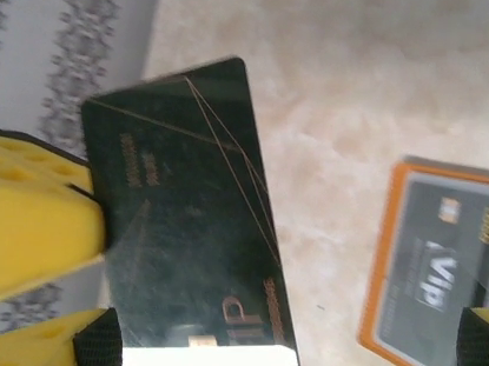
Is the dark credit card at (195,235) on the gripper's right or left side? Left.
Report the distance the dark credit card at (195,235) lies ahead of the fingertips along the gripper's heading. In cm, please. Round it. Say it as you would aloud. Three centimetres.
